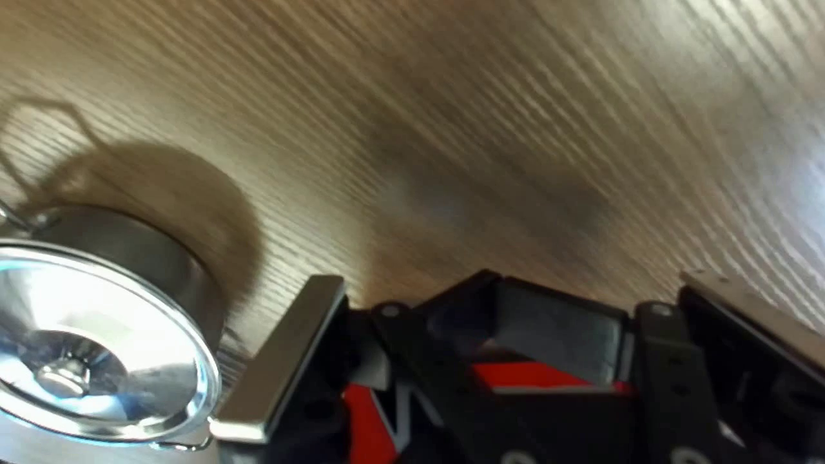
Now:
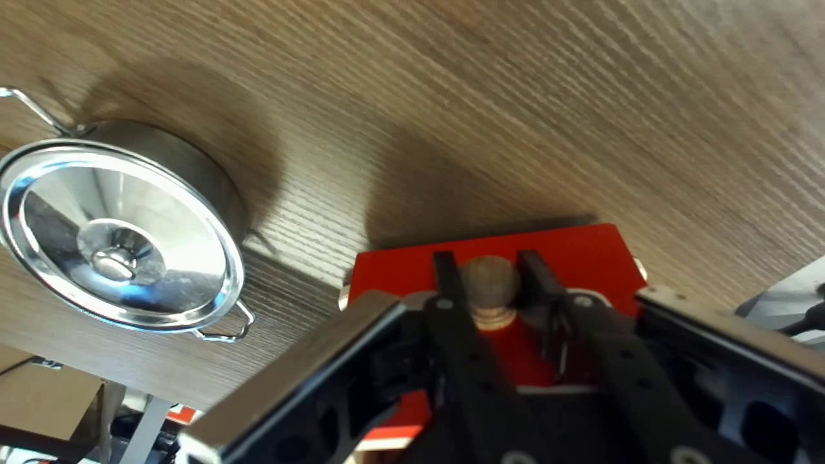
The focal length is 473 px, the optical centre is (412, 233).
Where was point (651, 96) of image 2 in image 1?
[677, 236]
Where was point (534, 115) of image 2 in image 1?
[556, 240]
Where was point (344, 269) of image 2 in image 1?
hidden
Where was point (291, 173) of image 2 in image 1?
[279, 272]
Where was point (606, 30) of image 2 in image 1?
[643, 171]
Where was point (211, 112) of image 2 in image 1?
[196, 202]
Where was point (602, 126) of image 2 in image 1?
[623, 258]
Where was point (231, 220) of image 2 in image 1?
[205, 318]
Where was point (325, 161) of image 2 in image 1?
[320, 263]
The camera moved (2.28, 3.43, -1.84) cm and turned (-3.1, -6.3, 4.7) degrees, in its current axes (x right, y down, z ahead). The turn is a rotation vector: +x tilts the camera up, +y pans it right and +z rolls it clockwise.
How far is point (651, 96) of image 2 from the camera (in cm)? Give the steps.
Match in image 1: (677, 236)
Lens distortion: small
Without the rotation = (677, 236) rotated by (3.1, 6.3, -4.7) degrees = (749, 184)
Disparity in x = 749 − 651 = 98 px
Pixels from centre = 749 − 412 = 337 px
Depth = (focal length × move right − pixels from centre × move ahead) ÷ disparity = (473 × 2.28 − 337 × (-1.84)) ÷ 98 = (1078.44 − (-620.08)) ÷ 98 = 1698.52 ÷ 98 = 17.3 cm
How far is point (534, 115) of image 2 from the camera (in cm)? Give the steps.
Match in image 1: (556, 240)
Lens distortion: small
Without the rotation = (556, 240) rotated by (3.1, 6.3, -4.7) degrees = (614, 200)
Disparity in y = 200 − 115 = 85 px
Pixels from centre = 200 − 233 = -33 px
Depth = (focal length × move down − pixels from centre × move ahead) ÷ disparity = (473 × 3.43 − (-33) × (-1.84)) ÷ 85 = (1622.39 − 60.72) ÷ 85 = 1561.67 ÷ 85 = 18.4 cm
